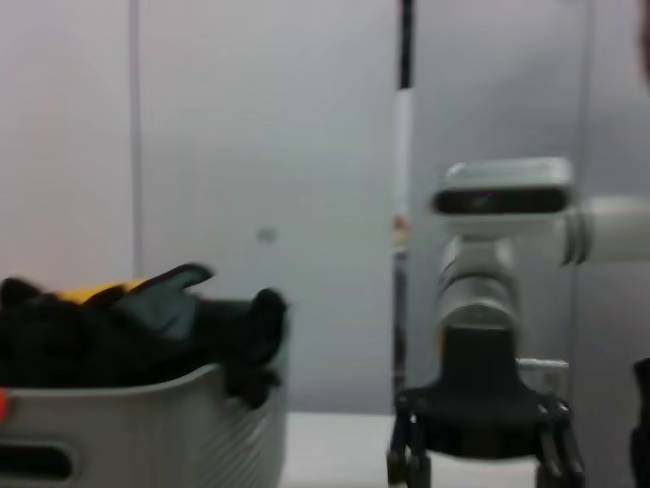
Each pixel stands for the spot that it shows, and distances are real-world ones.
Operator: Work out how far the spot at (356,467) is from the spot at (506,24).
Robot: Around 3.6 feet, point to point.
Operator: Using depth, how far is the spot at (530,333) from the spot at (180,332)?
Robot: It's about 3.4 feet.
Operator: please estimate depth for the spot at (356,467)
Robot: The depth is 2.3 feet.
Operator: What distance is the spot at (376,161) from the camera at?
Robot: 3.1 feet, roughly.
